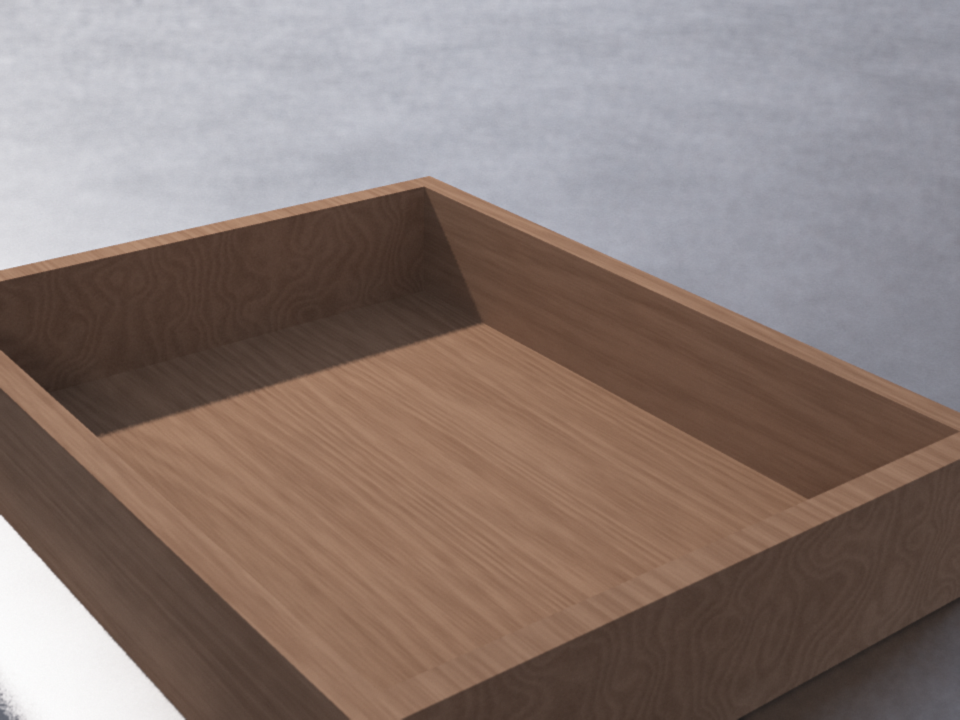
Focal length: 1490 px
- For this photo, is the spot at pixel [686, 527] or the spot at pixel [545, 94] closer to the camera?
- the spot at pixel [686, 527]
- For this photo, is the spot at pixel [412, 542] or the spot at pixel [883, 106] closer to the camera?
- the spot at pixel [412, 542]
- For this photo, is the spot at pixel [876, 63] or the spot at pixel [115, 498] closer to the camera?
- the spot at pixel [115, 498]
- Measure the straight-line distance from the spot at pixel [115, 498] to the spot at pixel [545, 94]. Round it.
- 41 centimeters
